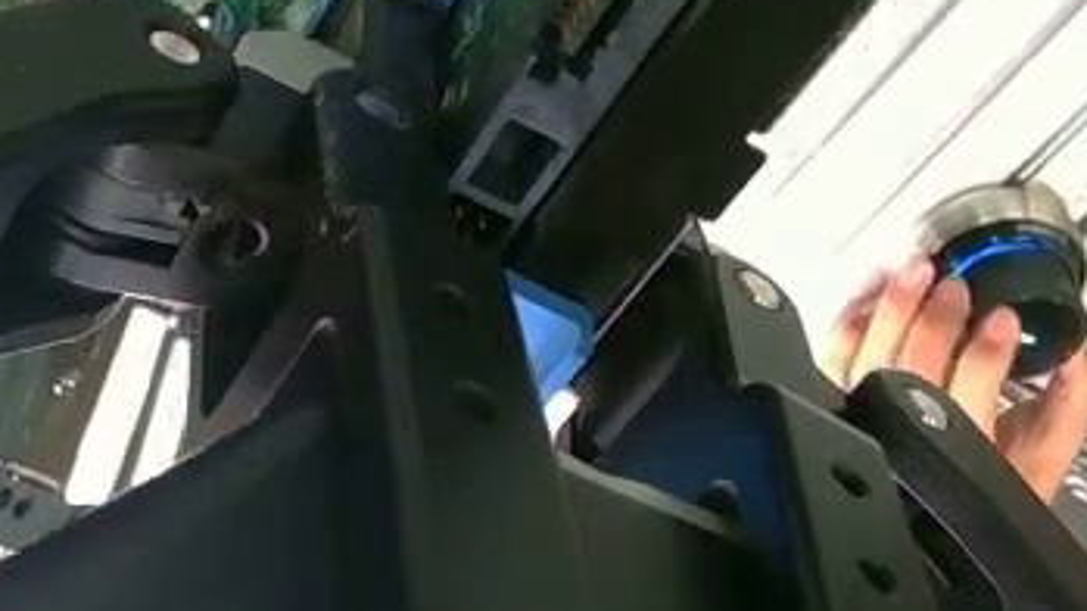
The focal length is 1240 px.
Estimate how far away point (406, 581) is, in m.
0.07
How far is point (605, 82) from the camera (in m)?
0.12
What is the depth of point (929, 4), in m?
0.46
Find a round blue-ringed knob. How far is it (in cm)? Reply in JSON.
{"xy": [1013, 260], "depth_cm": 47.9}
